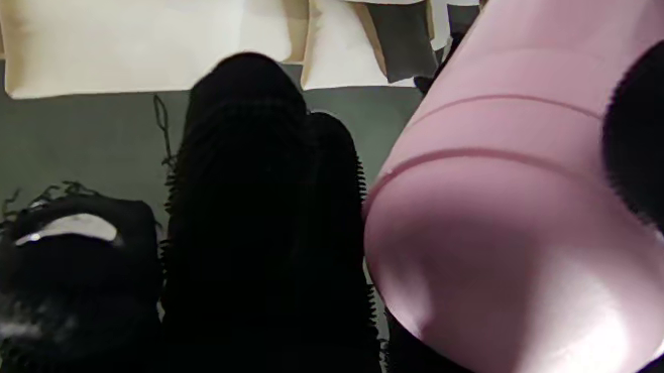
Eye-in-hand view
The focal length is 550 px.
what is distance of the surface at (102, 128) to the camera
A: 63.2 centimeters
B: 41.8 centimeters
A
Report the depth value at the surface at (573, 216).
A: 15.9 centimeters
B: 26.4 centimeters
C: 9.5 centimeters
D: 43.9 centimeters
C
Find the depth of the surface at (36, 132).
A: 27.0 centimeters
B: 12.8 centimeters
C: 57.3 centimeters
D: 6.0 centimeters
C
